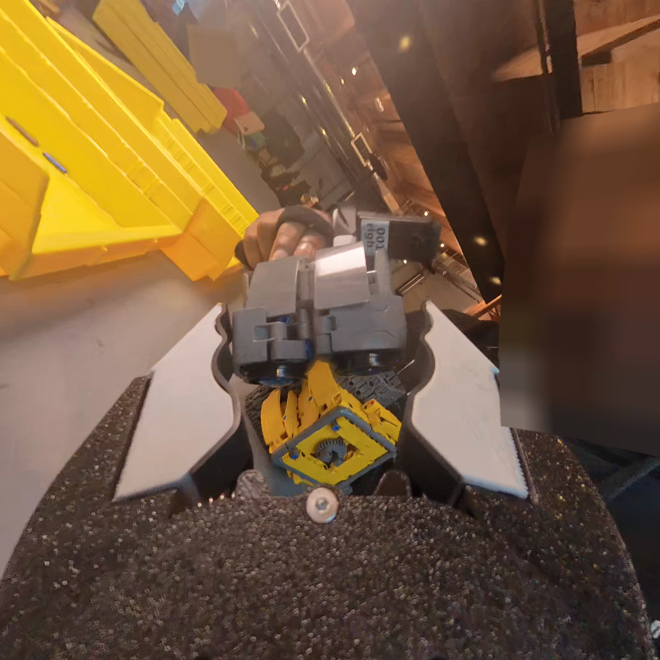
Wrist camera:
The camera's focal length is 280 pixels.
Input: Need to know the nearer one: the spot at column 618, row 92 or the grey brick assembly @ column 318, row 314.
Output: grey brick assembly @ column 318, row 314
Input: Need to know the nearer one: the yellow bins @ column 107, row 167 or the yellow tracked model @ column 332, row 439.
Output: yellow tracked model
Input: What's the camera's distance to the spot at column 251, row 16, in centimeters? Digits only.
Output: 375
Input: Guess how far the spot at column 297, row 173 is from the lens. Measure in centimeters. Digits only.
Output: 460
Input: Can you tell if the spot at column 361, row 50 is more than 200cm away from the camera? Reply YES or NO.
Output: YES
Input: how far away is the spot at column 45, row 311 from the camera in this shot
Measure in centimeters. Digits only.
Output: 21
